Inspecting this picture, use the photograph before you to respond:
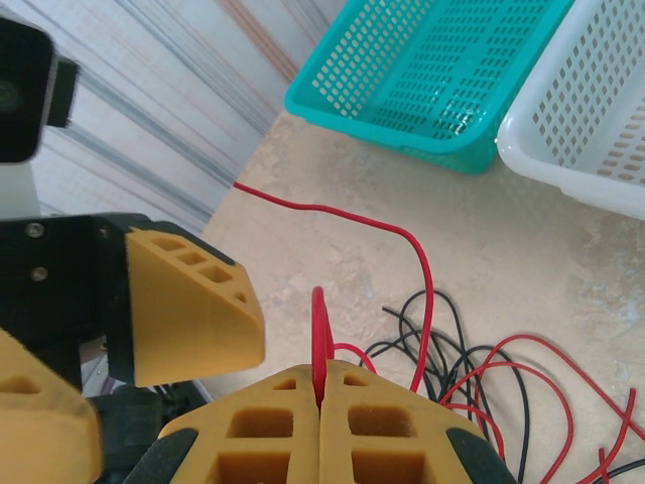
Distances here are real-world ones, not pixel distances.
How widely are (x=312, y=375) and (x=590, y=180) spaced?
24.5 centimetres

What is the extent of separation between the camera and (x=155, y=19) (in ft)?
1.828

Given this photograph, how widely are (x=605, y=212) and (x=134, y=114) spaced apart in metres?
0.596

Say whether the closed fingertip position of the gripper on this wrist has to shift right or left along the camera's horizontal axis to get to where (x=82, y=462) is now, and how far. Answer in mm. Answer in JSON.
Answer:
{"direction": "left", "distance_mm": 41}

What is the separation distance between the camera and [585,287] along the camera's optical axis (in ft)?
1.037

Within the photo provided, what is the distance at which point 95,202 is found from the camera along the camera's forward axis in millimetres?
592

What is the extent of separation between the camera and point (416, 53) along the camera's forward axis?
52.9 cm

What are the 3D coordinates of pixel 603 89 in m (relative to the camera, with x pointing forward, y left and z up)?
(0.331, -0.238, 0.127)

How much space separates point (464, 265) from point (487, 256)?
0.023 meters

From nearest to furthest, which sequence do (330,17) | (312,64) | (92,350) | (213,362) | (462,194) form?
(213,362), (92,350), (462,194), (312,64), (330,17)

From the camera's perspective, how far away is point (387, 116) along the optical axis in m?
0.512

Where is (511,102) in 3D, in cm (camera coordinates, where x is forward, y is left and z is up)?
(30.9, -15.0, 10.7)

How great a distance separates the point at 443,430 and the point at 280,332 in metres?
0.423

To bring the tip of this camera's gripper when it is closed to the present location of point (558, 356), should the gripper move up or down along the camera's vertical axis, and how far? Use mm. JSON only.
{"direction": "down", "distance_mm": 57}

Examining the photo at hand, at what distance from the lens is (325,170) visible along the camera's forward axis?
544mm

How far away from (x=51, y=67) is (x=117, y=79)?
1.660ft

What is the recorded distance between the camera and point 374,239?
17.78 inches

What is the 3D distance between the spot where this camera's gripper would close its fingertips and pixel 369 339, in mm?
322

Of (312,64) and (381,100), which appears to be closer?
(312,64)

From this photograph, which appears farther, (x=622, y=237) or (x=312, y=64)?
(x=312, y=64)

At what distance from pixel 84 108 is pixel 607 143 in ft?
2.016

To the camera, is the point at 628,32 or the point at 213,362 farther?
the point at 628,32

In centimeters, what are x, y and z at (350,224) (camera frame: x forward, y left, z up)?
(48.0, -3.6, 1.8)

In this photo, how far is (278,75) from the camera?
712 mm

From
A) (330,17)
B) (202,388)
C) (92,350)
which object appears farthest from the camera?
(330,17)

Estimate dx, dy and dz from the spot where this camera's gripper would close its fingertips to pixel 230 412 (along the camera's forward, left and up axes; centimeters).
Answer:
(-2.4, 1.6, 0.3)

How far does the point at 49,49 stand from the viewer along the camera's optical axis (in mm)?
119
